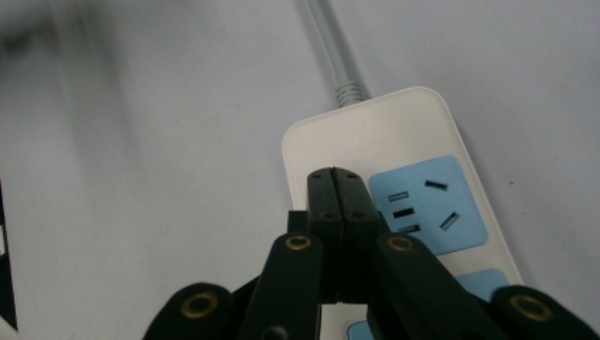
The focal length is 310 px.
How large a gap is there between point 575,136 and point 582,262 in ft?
0.177

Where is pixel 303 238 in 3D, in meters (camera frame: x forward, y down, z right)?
(0.072, 0.016, 0.001)

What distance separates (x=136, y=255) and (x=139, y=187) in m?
0.039

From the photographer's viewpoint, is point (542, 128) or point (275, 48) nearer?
point (542, 128)

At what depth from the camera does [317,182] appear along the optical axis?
0.091m

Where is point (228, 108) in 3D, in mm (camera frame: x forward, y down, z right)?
(182, -36, -42)

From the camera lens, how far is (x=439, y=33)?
164mm

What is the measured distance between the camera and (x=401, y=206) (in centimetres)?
11.5

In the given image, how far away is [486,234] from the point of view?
105 millimetres

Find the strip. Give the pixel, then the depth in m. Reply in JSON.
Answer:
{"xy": [361, 133], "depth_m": 0.127}

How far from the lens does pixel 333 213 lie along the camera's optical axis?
76mm

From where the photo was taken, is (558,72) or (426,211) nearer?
(426,211)

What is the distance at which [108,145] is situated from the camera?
0.195 metres

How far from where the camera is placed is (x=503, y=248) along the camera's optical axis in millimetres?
103

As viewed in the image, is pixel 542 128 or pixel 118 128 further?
pixel 118 128

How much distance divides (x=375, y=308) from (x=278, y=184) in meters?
0.099

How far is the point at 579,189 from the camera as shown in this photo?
0.422ft

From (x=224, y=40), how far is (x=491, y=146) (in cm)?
16.6
